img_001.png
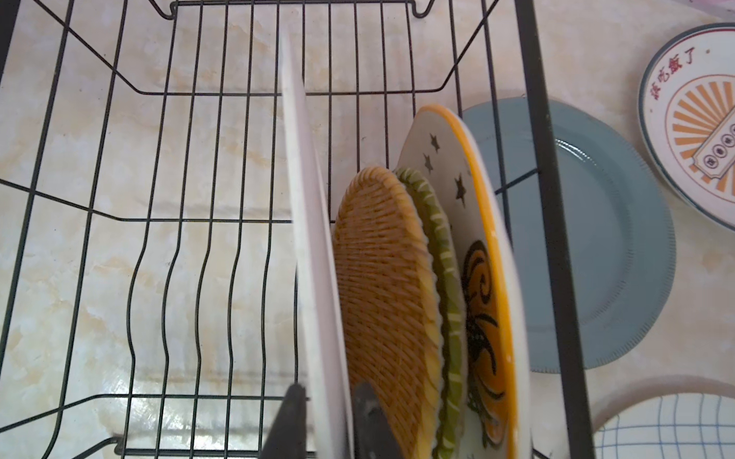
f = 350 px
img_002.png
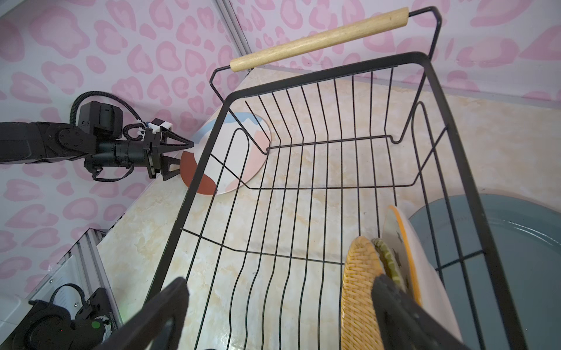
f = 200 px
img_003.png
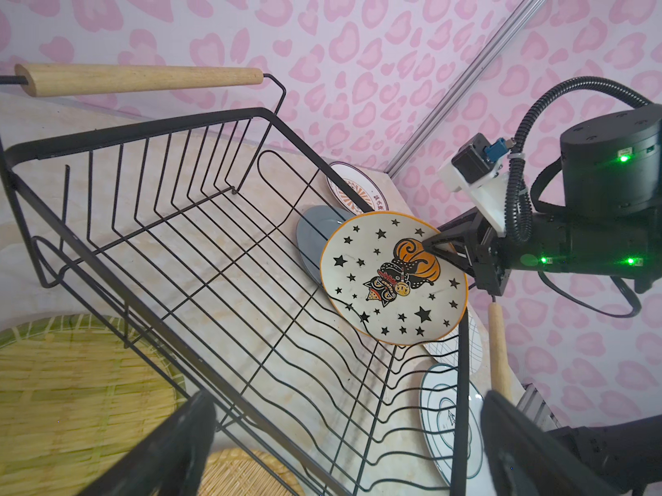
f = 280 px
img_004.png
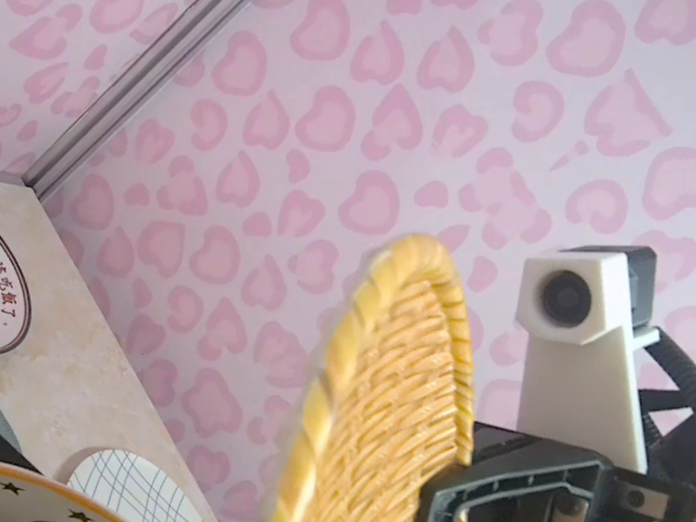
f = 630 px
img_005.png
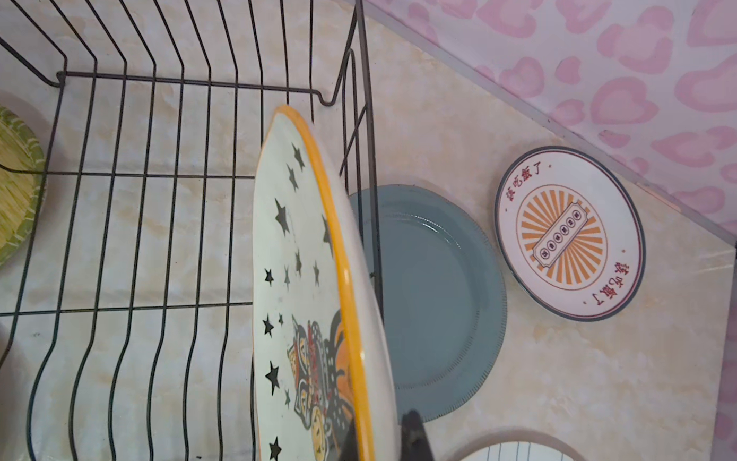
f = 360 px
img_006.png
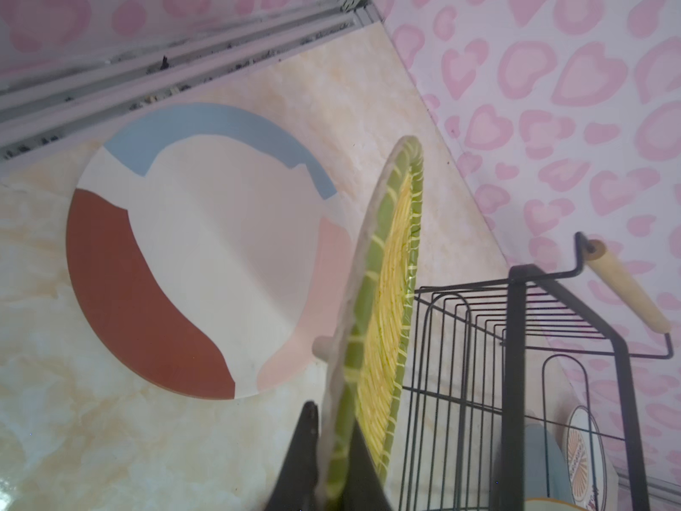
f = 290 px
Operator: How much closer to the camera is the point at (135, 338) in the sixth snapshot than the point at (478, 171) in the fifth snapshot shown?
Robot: 23.2 cm
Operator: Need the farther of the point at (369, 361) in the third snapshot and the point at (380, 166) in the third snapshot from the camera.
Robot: The point at (380, 166) in the third snapshot
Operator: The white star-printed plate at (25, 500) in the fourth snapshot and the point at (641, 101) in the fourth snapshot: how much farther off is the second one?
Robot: 50.5 cm
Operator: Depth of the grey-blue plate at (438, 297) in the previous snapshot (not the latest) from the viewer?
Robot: 38.2 cm
